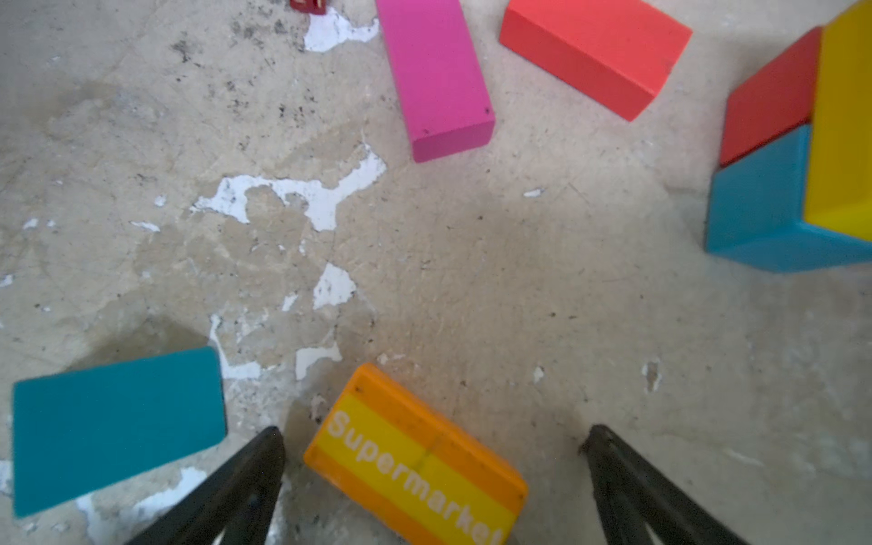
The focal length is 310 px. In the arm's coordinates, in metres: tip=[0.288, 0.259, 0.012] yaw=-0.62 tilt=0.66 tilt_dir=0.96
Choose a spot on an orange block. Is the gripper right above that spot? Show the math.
Orange block: at (407, 464)
Going straight down, the gripper lands at: (431, 446)
Offset right in the picture ≈ -0.006 m
Offset up in the picture ≈ -0.002 m
Picture right, in the arm's axes = (cos(yaw), sin(yaw)) = (cos(-0.62), sin(-0.62)) = (0.814, -0.581)
Picture up, in the arm's axes = (-sin(yaw), cos(yaw)) = (0.581, 0.814)
Move = offset right × picture right + offset up × picture up = -0.006 × (0.814, -0.581) + (-0.002) × (0.581, 0.814) = (-0.006, 0.002) m
Target = tip + move = (0.288, 0.259) + (-0.006, 0.002) = (0.282, 0.261) m
Distance to move = √((-0.006)² + 0.002²) = 0.006 m
Lined up (within 0.02 m)? 0.006 < 0.02, so yes
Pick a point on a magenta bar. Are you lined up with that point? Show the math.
Magenta bar: at (449, 116)
Going straight down, the gripper lands at: (431, 446)
Offset right in the picture ≈ 0.007 m
Offset up in the picture ≈ 0.097 m
Picture right, in the arm's axes = (cos(yaw), sin(yaw)) = (cos(-0.62), sin(-0.62)) = (0.814, -0.581)
Picture up, in the arm's axes = (-sin(yaw), cos(yaw)) = (0.581, 0.814)
Move = offset right × picture right + offset up × picture up = 0.007 × (0.814, -0.581) + 0.097 × (0.581, 0.814) = (0.062, 0.075) m
Target = tip + move = (0.288, 0.259) + (0.062, 0.075) = (0.350, 0.334) m
Distance to move = √(0.062² + 0.075²) = 0.097 m
Lined up (within 0.02 m)? 0.097 ≥ 0.02, so no
